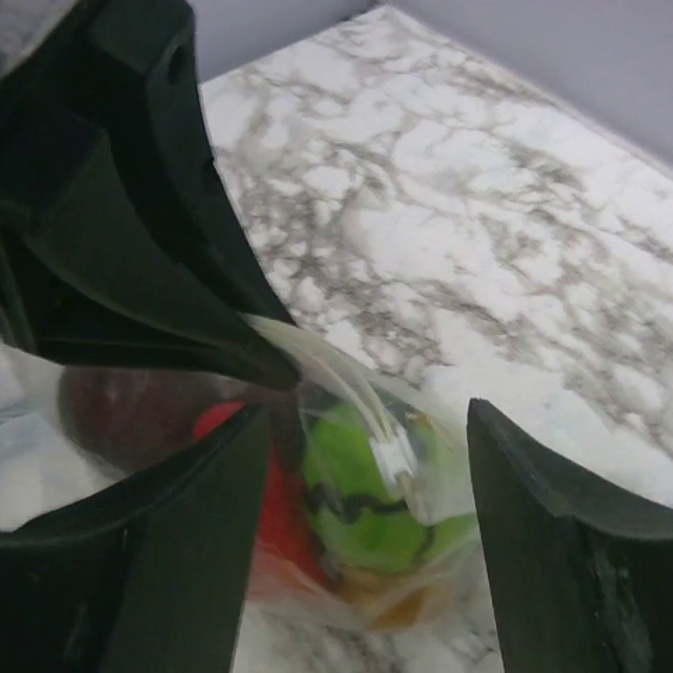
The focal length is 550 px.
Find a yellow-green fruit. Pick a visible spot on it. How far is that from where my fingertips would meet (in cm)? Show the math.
Where the fingertips would meet: at (366, 412), depth ≈ 14.9 cm
Yellow-green fruit: at (368, 529), depth ≈ 21.5 cm
Forward = object depth - fingertip depth = 21.5 - 14.9 = 6.6 cm
Right of the fingertips ≈ -0.2 cm
Down from the fingertips ≈ 5.5 cm
Distance = √(forward² + right² + down²) = √(6.6² + (-0.2)² + 5.5²) = 8.6 cm
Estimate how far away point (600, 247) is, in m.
0.467
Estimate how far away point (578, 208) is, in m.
0.495
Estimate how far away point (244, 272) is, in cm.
15.6
